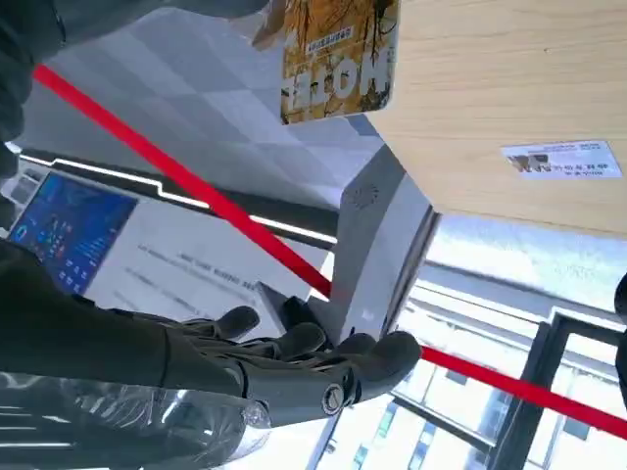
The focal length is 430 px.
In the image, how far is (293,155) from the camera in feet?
9.312

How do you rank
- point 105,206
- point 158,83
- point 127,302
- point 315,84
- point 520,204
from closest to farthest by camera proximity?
1. point 315,84
2. point 520,204
3. point 158,83
4. point 127,302
5. point 105,206

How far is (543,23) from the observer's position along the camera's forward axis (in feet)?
0.872

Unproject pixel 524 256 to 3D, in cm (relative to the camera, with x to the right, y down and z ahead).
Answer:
(130.0, 13.1, 264.0)

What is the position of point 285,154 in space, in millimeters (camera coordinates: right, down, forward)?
(-192, -547, 2875)

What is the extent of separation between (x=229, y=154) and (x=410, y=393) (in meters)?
2.631

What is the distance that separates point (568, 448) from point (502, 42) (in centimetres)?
368.5

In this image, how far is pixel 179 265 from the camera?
4.454 meters

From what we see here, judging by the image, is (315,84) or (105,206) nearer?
(315,84)

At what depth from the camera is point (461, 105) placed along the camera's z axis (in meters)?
0.370

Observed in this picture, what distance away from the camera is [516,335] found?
11.898 feet

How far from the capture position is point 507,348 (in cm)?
359.2

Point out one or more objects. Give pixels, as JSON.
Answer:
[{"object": "yellow printed card", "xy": [339, 54]}]

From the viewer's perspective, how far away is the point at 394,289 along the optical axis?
1.401 metres

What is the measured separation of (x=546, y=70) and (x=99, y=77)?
3484 millimetres

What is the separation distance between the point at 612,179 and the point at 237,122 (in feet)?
8.469

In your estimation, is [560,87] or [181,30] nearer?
[560,87]

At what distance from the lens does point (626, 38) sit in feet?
0.823
